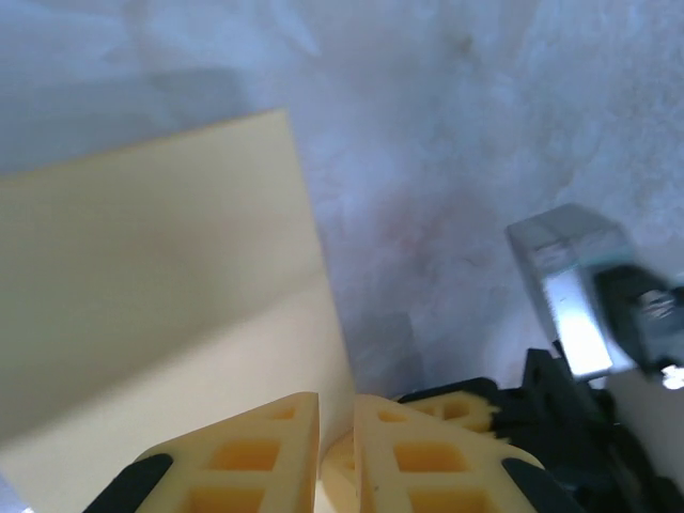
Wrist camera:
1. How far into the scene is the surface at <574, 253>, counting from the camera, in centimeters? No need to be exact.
Looks like 9 centimeters.
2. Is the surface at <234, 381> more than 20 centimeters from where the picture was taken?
no
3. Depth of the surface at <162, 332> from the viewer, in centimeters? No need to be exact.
11 centimeters or so.
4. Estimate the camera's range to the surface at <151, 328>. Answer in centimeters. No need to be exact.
Around 11 centimeters.
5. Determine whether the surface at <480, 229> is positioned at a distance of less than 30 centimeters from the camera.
yes
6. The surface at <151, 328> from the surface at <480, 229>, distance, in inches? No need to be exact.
About 6 inches apart.
